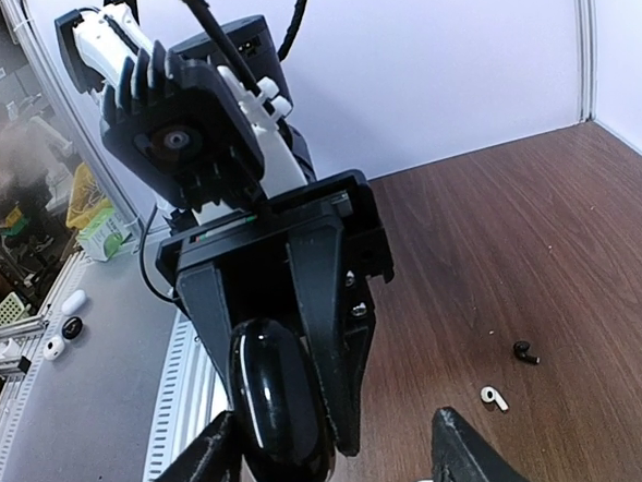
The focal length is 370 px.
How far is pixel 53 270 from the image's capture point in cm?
252.6

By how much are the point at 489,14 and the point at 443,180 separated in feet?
1.049

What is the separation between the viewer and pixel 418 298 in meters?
0.431

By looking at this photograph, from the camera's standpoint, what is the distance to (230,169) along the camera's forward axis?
0.112 metres

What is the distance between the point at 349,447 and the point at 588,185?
1.853ft

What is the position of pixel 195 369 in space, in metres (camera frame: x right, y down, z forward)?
(-0.165, 0.169, 0.450)

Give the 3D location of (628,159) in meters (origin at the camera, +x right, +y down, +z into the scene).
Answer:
(0.531, -0.138, 0.474)

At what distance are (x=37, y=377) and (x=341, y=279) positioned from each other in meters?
0.711

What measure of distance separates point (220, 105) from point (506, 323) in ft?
1.241

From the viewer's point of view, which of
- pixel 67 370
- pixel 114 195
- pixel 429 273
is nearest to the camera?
pixel 429 273

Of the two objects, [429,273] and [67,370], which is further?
[67,370]

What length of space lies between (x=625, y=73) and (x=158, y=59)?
0.760 m

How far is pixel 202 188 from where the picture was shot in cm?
11.5

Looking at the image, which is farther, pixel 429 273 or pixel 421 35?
pixel 421 35

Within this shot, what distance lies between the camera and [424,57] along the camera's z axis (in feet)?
1.873

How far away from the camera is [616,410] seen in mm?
244

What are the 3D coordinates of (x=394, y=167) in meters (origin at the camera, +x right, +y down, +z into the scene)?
(0.143, -0.144, 0.705)

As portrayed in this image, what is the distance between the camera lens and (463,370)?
0.343 m

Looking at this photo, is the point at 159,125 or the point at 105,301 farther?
the point at 105,301

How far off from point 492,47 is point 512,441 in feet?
2.041

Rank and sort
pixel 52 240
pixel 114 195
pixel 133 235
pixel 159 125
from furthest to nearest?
pixel 52 240 → pixel 133 235 → pixel 114 195 → pixel 159 125

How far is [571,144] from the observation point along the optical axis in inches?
21.74

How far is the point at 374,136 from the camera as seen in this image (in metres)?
0.659
